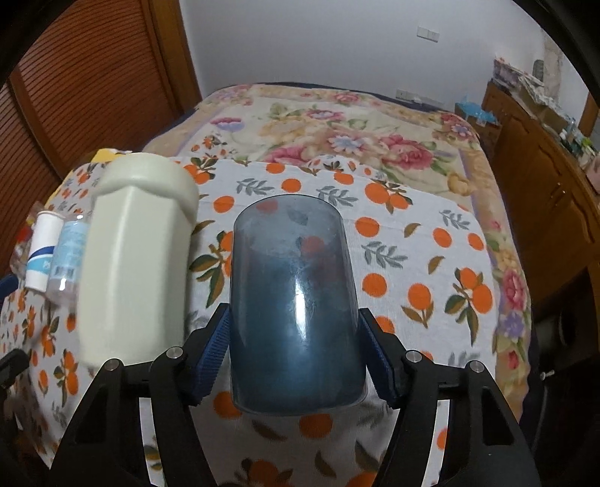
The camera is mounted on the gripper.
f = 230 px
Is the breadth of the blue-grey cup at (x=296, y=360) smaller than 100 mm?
yes

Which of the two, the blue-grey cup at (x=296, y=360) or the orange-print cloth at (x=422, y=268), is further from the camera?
the orange-print cloth

